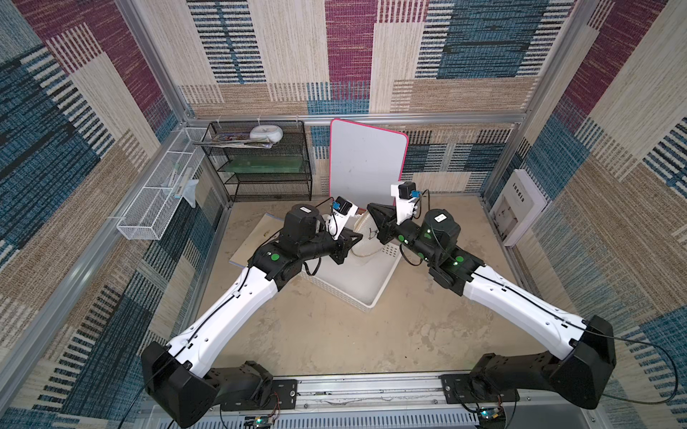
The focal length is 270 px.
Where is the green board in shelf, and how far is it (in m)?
(237, 164), 1.005 m
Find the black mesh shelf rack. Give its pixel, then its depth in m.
(254, 163), 1.009 m
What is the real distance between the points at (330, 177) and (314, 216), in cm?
56.5
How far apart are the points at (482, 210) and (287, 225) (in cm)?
96.9
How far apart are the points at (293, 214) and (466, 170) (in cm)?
91.9
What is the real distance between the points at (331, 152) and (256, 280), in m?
0.642
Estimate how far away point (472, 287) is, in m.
0.511
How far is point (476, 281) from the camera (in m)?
0.514
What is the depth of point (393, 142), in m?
0.874
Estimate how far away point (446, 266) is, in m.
0.547
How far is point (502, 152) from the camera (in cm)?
109.1
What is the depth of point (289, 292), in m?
0.948
